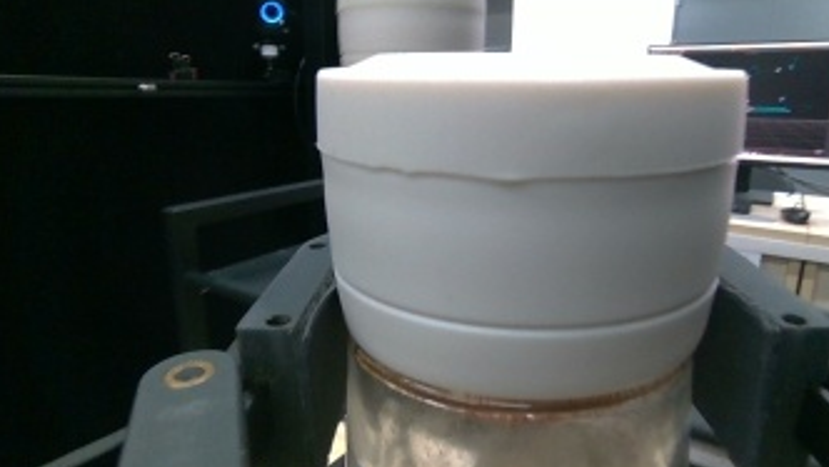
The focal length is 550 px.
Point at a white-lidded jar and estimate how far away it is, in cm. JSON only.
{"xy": [530, 171], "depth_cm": 6.1}
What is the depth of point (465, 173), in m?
0.06
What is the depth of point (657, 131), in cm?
6.2
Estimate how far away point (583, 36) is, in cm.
360.6
